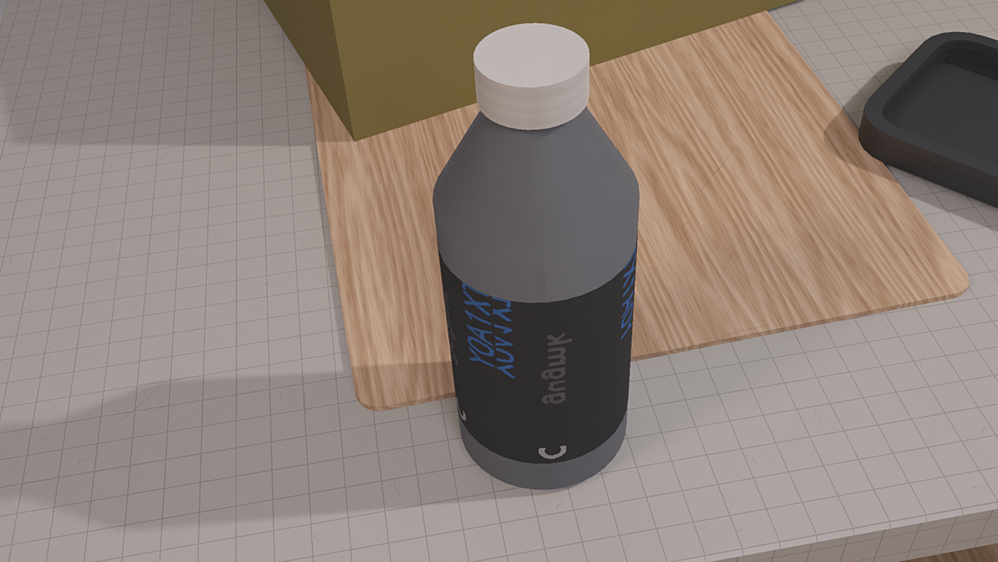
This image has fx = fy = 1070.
A grasp on the bottle at (538, 265) requires a jaw opening of about 57 mm.
The distance from the camera to the bottle at (538, 265) is 290 mm.
